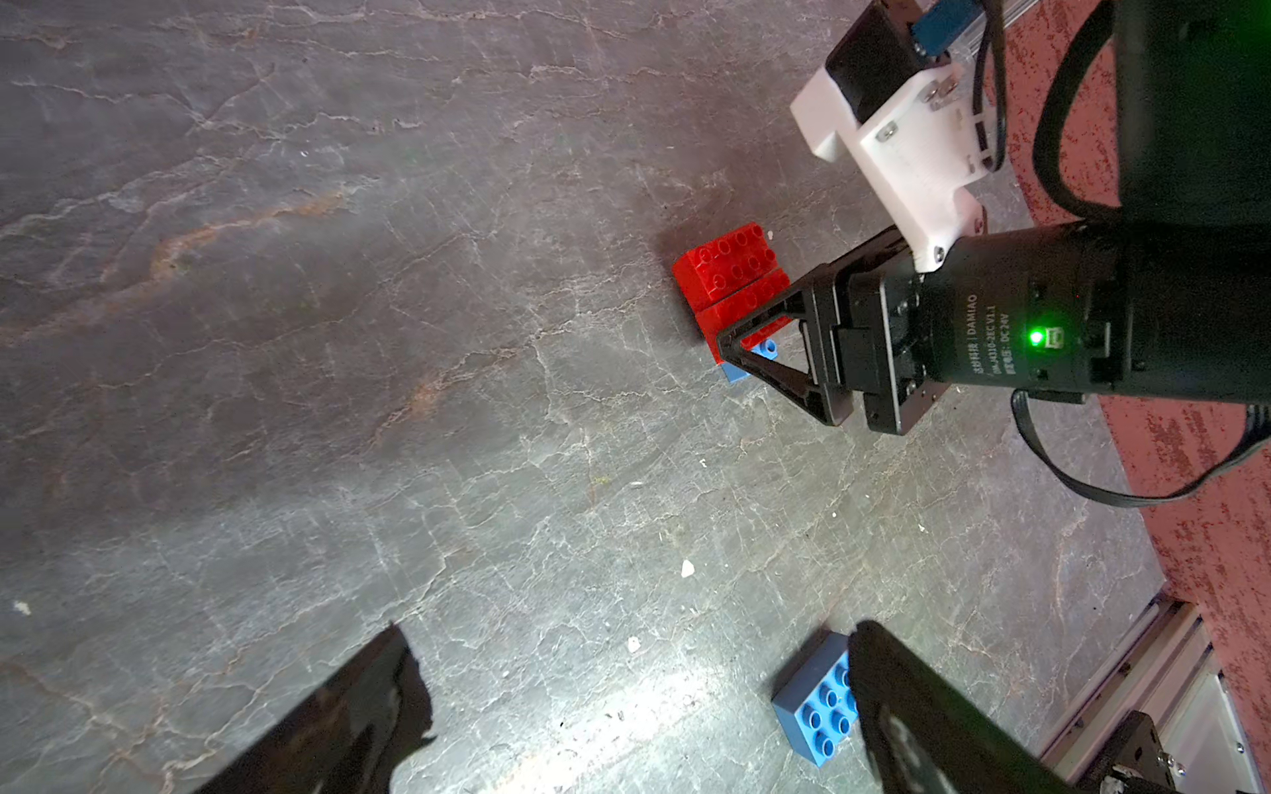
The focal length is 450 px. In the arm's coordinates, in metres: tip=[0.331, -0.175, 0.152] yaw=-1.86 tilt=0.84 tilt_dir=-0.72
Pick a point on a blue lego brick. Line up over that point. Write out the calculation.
Blue lego brick: pixel (814, 704)
Going straight down, the gripper lands at: (509, 578)
Offset right in the picture ≈ 0.173 m
Offset up in the picture ≈ -0.069 m
Picture right, in the arm's axes = (cos(yaw), sin(yaw)) = (cos(-1.86), sin(-1.86)) = (-0.285, -0.958)
Picture up, in the arm's axes = (-sin(yaw), cos(yaw)) = (0.958, -0.285)
Move = offset right × picture right + offset up × picture up = 0.173 × (-0.285, -0.958) + (-0.069) × (0.958, -0.285) = (-0.115, -0.146) m
Goal = tip + move = (0.331, -0.175) + (-0.115, -0.146) = (0.216, -0.321) m
Distance to move = √((-0.115)² + (-0.146)²) = 0.186 m
Lined up before the move (within 0.02 m)? 0.186 ≥ 0.02, so no
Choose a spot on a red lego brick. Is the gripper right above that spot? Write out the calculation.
Red lego brick: pixel (717, 268)
Going straight down, the gripper lands at: (509, 578)
Offset right in the picture ≈ 0.106 m
Offset up in the picture ≈ 0.164 m
Picture right, in the arm's axes = (cos(yaw), sin(yaw)) = (cos(-1.86), sin(-1.86)) = (-0.285, -0.958)
Picture up, in the arm's axes = (-sin(yaw), cos(yaw)) = (0.958, -0.285)
Move = offset right × picture right + offset up × picture up = 0.106 × (-0.285, -0.958) + 0.164 × (0.958, -0.285) = (0.127, -0.148) m
Goal = tip + move = (0.331, -0.175) + (0.127, -0.148) = (0.458, -0.323) m
Distance to move = √(0.127² + (-0.148)²) = 0.195 m
Lined up (within 0.02 m)? 0.195 ≥ 0.02, so no
